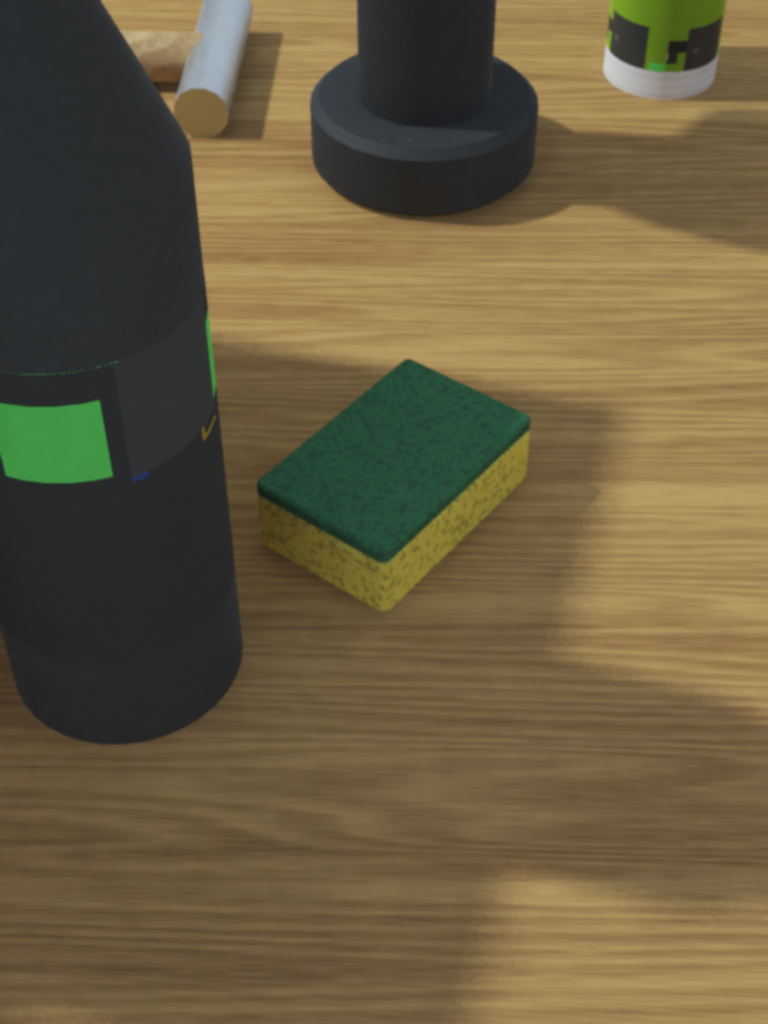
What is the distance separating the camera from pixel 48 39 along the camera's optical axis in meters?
0.333

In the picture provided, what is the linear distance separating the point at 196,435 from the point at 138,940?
0.144 meters

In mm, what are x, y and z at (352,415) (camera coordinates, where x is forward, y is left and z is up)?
(542, 11, 35)

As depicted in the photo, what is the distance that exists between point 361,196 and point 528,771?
1.044 ft

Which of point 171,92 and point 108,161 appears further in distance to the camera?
point 171,92

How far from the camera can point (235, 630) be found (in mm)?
486

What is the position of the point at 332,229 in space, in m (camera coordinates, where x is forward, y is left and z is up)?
(0.682, 0.023, 0.128)

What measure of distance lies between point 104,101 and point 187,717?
0.208 m

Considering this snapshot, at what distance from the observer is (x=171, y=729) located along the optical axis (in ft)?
1.568

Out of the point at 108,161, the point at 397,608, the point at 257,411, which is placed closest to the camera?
the point at 108,161

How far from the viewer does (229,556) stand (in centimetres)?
46.4

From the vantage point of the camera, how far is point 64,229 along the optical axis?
0.346 metres

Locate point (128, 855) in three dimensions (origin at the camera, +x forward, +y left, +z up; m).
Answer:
(0.447, 0.076, -0.102)

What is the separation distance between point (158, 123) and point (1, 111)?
41 mm

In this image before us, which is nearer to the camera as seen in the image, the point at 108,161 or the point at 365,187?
the point at 108,161

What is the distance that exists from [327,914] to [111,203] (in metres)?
0.210

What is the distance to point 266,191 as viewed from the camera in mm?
704

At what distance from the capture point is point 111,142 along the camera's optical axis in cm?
34.7

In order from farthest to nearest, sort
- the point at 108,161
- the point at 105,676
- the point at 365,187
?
the point at 365,187 → the point at 105,676 → the point at 108,161

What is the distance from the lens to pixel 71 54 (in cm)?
33.6

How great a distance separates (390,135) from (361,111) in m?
0.025

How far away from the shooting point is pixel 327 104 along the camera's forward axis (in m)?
0.692

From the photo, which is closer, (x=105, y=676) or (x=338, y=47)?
(x=105, y=676)
